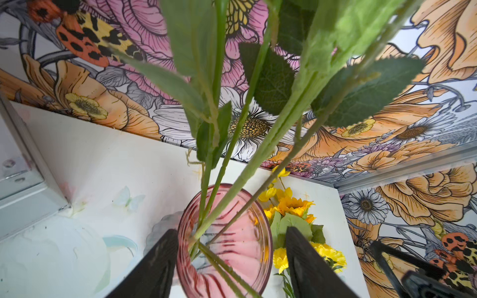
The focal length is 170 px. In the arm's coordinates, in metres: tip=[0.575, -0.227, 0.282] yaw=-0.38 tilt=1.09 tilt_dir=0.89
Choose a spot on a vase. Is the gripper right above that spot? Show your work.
Vase: at (242, 246)
Spot straight below the gripper: (193, 243)
Error right in the image ~ 0.056 m
Error up in the image ~ -0.002 m
Image right, in the arm's axes = (cos(yaw), sin(yaw)) = (cos(-0.38), sin(-0.38)) = (0.929, -0.371)
Image up, in the arm's axes = (-sin(yaw), cos(yaw)) = (0.371, 0.929)
Move = error right * image right + error up * image up = 0.056 * (0.929, -0.371) + (-0.002) * (0.371, 0.929) = (0.051, -0.023) m
Goal = tip + move = (0.575, -0.227) + (0.051, -0.023) = (0.626, -0.250) m
Distance to move = sqrt(0.051**2 + (-0.023)**2) = 0.056 m
Lined up (within 0.02 m)? 0.056 >= 0.02, so no
